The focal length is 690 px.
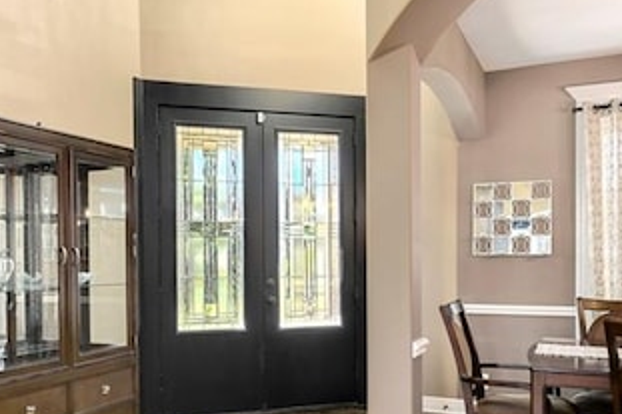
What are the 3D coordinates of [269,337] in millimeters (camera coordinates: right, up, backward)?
(-347, -1053, -5471)

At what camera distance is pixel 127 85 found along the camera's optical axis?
5.09 metres

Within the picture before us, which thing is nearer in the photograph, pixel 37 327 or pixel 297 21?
pixel 37 327

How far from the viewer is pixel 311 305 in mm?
5681

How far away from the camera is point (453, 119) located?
217 inches

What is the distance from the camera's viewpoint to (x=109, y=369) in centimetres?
396

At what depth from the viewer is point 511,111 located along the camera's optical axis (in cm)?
579

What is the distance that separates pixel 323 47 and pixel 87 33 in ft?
6.52

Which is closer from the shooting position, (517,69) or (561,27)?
(561,27)

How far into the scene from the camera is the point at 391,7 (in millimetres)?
2920

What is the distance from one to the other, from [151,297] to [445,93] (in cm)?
260

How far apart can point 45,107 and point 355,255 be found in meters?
2.77

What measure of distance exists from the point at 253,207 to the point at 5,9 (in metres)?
2.33

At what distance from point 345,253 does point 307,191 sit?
24.1 inches

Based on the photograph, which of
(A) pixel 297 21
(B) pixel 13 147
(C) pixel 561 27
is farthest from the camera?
(A) pixel 297 21

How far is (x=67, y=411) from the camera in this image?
3.59 meters

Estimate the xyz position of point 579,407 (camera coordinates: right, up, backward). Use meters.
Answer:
(1.42, -1.08, -3.77)

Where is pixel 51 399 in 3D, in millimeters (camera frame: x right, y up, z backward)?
(-1390, -1025, -3484)

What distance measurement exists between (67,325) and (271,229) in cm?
218

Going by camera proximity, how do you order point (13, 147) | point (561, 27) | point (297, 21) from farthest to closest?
point (297, 21)
point (561, 27)
point (13, 147)

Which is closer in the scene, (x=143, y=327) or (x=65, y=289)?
(x=65, y=289)

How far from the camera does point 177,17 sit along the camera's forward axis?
538 centimetres

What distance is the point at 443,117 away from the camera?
5840 mm
